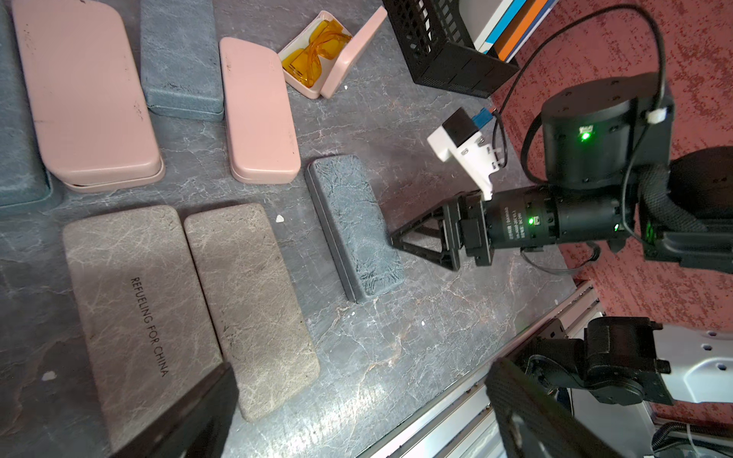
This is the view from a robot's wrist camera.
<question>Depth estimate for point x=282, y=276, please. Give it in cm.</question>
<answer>~23.4 cm.</answer>
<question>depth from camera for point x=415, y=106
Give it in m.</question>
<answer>~0.486 m.</answer>
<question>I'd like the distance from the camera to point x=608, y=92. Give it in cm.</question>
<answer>~18.7 cm.</answer>
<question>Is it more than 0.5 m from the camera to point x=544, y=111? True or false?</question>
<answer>False.</answer>
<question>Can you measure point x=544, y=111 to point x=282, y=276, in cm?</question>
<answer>~25.4 cm.</answer>
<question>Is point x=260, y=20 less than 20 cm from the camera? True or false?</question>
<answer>False.</answer>
